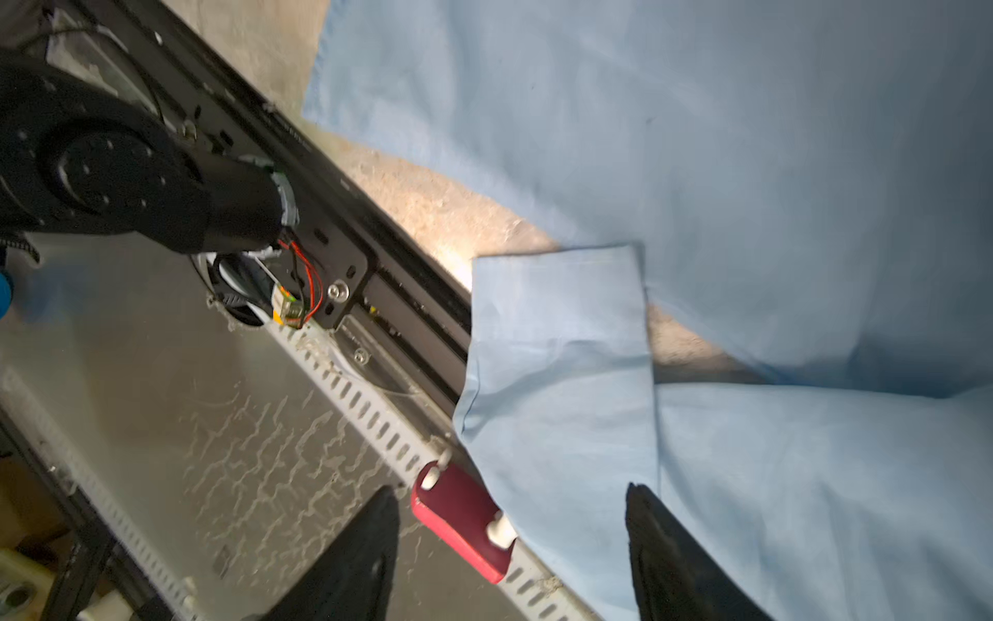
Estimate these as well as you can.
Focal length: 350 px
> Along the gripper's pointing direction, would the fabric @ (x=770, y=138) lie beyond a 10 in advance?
no
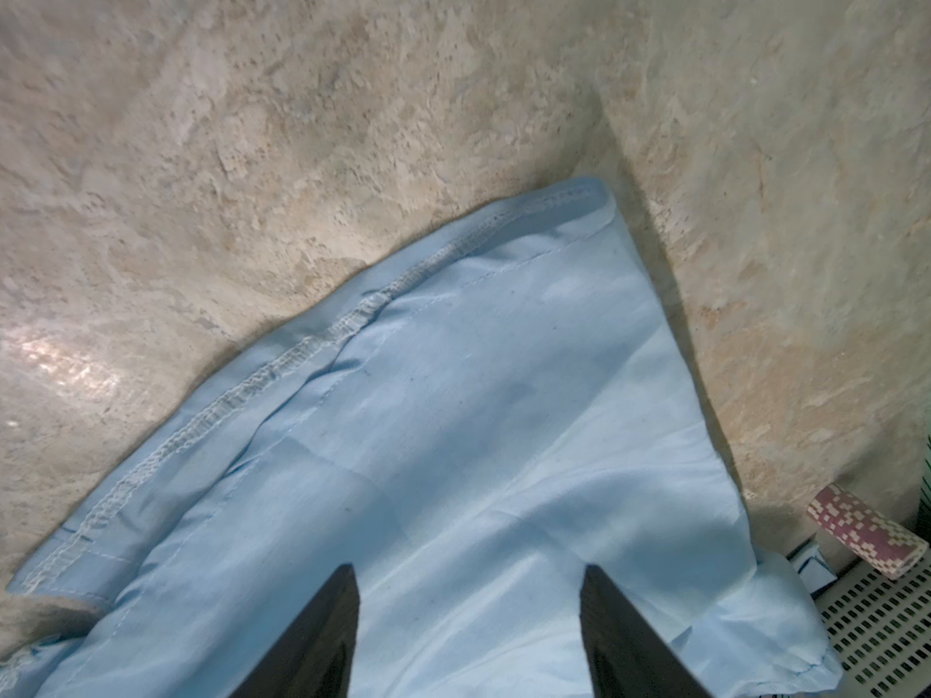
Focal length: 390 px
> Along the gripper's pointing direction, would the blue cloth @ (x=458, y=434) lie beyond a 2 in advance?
yes
